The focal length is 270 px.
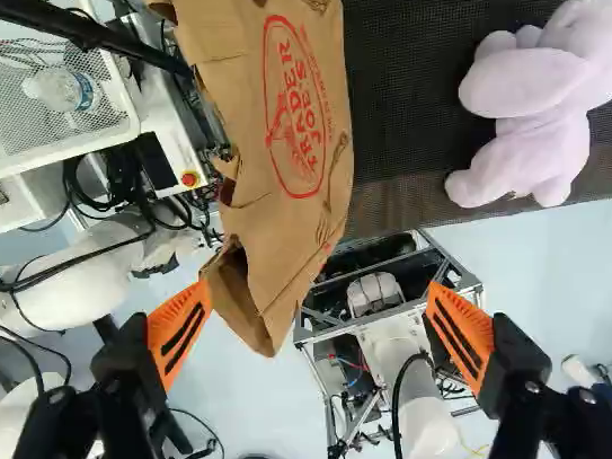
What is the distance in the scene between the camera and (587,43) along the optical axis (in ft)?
0.87

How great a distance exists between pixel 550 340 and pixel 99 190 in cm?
224.3

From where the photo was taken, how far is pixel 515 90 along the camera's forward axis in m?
0.33

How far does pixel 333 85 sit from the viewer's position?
0.39m

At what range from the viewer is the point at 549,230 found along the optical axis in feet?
4.04

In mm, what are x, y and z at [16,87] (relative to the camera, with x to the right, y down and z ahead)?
(-462, -227, 437)

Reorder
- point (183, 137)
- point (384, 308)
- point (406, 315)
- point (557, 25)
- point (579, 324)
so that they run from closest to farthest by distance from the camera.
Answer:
point (557, 25)
point (183, 137)
point (406, 315)
point (384, 308)
point (579, 324)

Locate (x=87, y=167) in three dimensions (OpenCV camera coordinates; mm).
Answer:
(-529, -151, 677)

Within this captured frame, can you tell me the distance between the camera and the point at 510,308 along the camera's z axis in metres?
1.41

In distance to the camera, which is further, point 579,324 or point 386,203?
point 579,324

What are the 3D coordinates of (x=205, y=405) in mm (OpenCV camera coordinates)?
(-609, 1076, 1673)

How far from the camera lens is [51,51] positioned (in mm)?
438

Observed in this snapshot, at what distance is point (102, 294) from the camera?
1.378 ft

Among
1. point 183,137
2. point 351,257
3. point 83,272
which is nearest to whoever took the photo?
point 83,272

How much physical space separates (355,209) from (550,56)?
342mm

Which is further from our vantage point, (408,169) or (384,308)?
(384,308)

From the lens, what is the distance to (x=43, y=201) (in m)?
0.57

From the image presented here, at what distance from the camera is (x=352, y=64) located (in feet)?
1.43

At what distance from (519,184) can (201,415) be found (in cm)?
204.9

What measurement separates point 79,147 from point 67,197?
29.3cm

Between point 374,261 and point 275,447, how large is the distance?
1658 mm

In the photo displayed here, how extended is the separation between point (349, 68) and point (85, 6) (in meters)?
0.36

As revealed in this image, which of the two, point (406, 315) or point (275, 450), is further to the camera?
point (275, 450)
